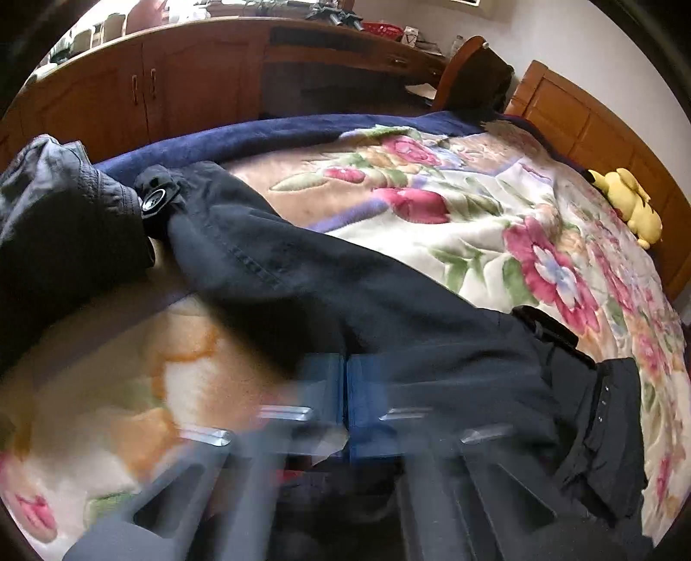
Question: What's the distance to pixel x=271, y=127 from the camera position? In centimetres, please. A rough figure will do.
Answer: Around 31 centimetres

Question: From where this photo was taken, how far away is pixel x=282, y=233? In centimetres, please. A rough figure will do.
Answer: Around 17 centimetres

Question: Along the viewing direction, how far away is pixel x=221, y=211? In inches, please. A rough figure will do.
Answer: Around 7 inches

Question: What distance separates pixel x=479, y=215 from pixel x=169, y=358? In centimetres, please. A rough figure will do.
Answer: Around 35 centimetres

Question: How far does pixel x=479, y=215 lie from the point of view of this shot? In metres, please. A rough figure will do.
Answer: Around 0.30 metres

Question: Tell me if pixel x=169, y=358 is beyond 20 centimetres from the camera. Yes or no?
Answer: No

